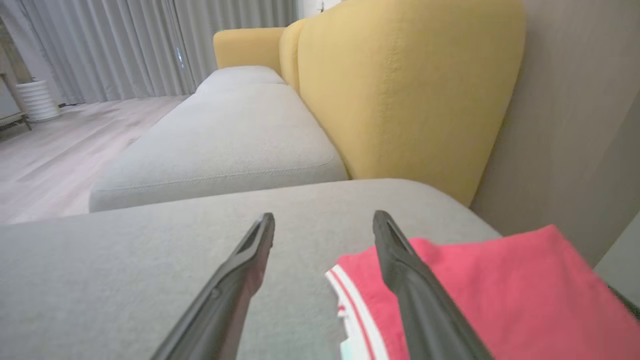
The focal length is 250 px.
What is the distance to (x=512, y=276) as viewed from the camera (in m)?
0.183

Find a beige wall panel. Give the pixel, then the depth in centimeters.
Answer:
(574, 125), 40.6 centimeters

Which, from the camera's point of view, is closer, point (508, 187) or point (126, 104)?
point (508, 187)

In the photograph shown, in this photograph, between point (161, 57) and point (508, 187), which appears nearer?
point (508, 187)

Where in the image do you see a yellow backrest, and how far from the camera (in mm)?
(400, 100), 456 mm

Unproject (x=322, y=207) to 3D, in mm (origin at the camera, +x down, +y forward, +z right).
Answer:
(10, 337, 2)

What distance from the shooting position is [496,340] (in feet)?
0.487

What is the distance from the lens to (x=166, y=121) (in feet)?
2.499

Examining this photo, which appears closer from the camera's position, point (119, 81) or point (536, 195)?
point (536, 195)

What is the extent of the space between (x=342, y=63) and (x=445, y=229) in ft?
1.619

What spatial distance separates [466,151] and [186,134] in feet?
2.194

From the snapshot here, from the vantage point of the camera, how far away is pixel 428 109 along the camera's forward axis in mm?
464

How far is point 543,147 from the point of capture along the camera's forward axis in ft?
1.511

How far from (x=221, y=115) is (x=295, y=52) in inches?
35.71

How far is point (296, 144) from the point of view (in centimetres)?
59.2

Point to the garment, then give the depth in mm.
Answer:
[500,280], 181 mm

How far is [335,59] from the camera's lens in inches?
26.54

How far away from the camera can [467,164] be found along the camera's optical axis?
0.555 metres

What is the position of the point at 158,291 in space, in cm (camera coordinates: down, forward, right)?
(8.1, 21.3, -14.2)

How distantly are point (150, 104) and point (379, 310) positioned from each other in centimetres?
338.8
